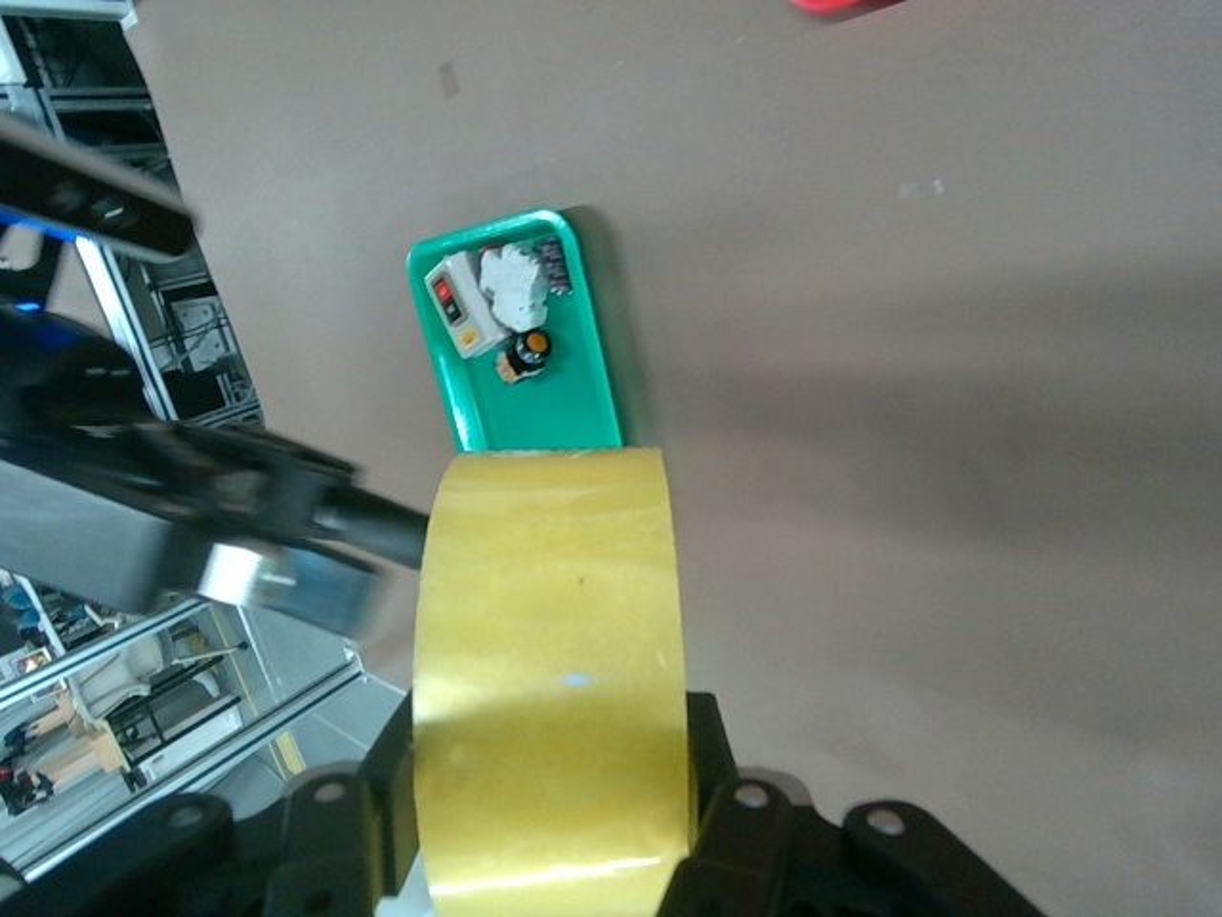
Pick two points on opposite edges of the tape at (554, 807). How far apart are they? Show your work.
Actual size ~ 4.9 cm
Edge pixels: (414, 688), (681, 681)
Size in the image = sqrt((681 - 414)**2 + (688 - 681)**2) = 267 px
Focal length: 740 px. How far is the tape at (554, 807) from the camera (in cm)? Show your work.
Depth = focal length * actual size / size in the image = 740 * 4.9 / 267 = 13.6 cm
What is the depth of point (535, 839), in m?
0.128
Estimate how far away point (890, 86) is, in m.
0.486
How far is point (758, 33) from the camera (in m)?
0.527
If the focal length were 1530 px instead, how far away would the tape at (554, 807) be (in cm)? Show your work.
Depth = focal length * actual size / size in the image = 1530 * 4.9 / 267 = 28.1 cm
